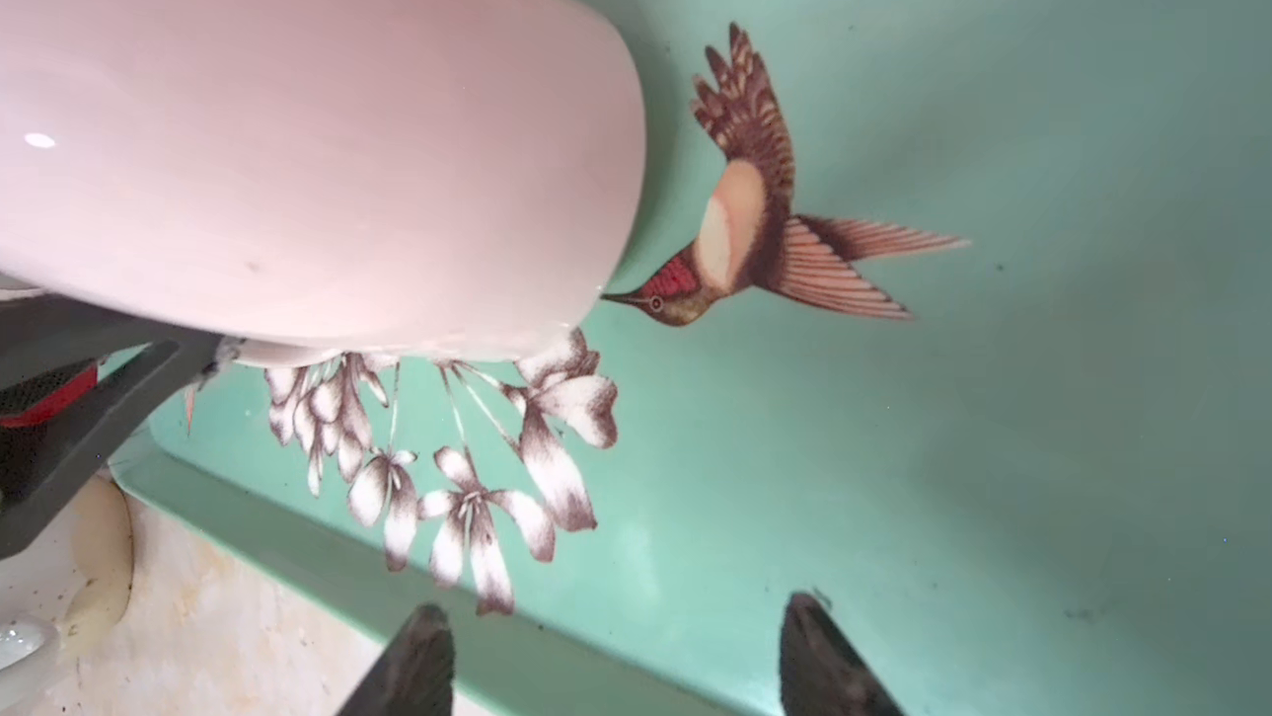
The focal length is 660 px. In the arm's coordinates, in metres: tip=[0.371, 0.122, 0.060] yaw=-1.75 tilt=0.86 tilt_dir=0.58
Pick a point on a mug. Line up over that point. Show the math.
Mug: at (246, 105)
Where the gripper would land: (766, 562)
Gap right in the image ≈ -0.031 m
Gap up in the image ≈ 0.069 m
Image right, in the arm's axes = (cos(yaw), sin(yaw)) = (cos(-1.75), sin(-1.75)) = (-0.178, -0.984)
Image up, in the arm's axes = (-sin(yaw), cos(yaw)) = (0.984, -0.178)
Move = gap right * image right + gap up * image up = -0.031 * (-0.178, -0.984) + 0.069 * (0.984, -0.178) = (0.073, 0.018) m
New position = tip + move = (0.371, 0.122) + (0.073, 0.018) = (0.444, 0.140) m
Length of the move = sqrt(0.073^2 + 0.018^2) = 0.075 m
Lined up before the move (within 0.02 m)? 0.075 >= 0.02, so no
